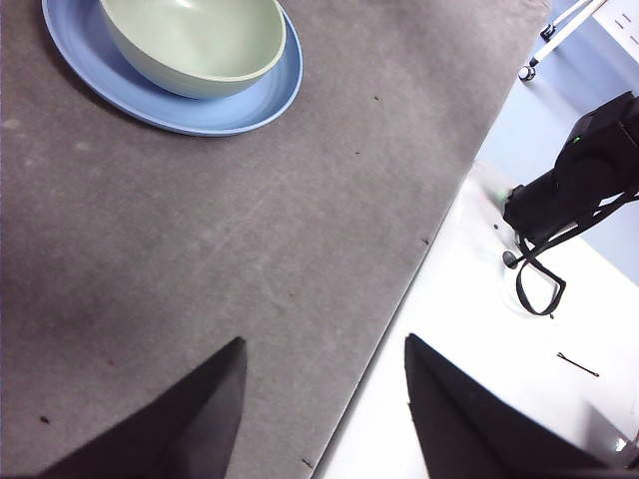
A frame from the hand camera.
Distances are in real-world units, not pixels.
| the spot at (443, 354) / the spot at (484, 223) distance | 15.9 cm |
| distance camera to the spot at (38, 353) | 26.1 cm |
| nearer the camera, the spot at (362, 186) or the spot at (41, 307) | the spot at (41, 307) |
